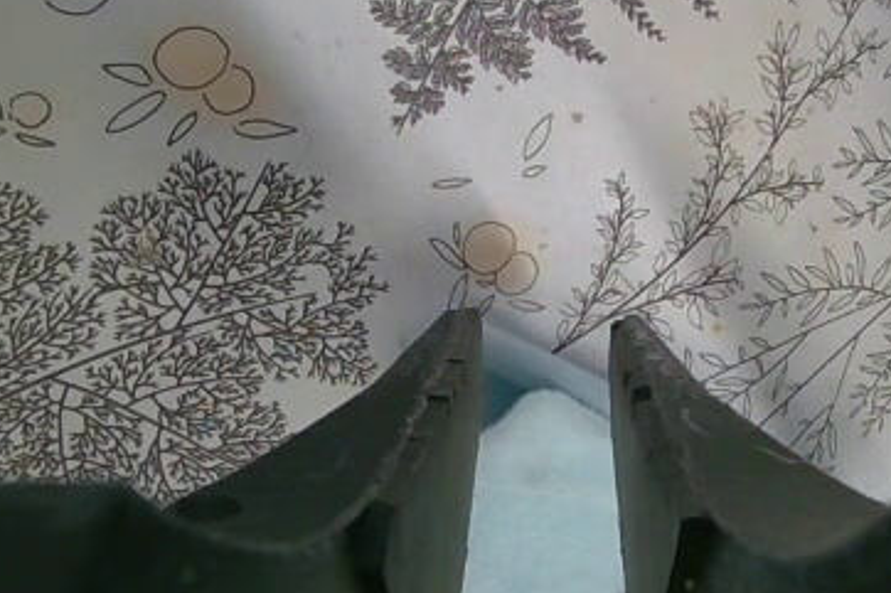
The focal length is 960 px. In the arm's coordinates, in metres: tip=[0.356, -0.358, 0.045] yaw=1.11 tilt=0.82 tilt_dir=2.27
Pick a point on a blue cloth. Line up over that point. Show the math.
Blue cloth: at (542, 572)
Going straight down, the gripper lands at: (479, 295)
Gap right in the image ≈ 0.014 m
Gap up in the image ≈ -0.058 m
Image right, in the arm's axes = (cos(yaw), sin(yaw)) = (cos(1.11), sin(1.11)) = (0.445, 0.896)
Image up, in the arm's axes = (-sin(yaw), cos(yaw)) = (-0.896, 0.445)
Move = gap right * image right + gap up * image up = 0.014 * (0.445, 0.896) + (-0.058) * (-0.896, 0.445) = (0.058, -0.013) m
Goal = tip + move = (0.356, -0.358) + (0.058, -0.013) = (0.414, -0.371) m
Distance to move = sqrt(0.058^2 + (-0.013)^2) = 0.059 m
Lined up to begin with (within 0.02 m)? 0.059 >= 0.02, so no
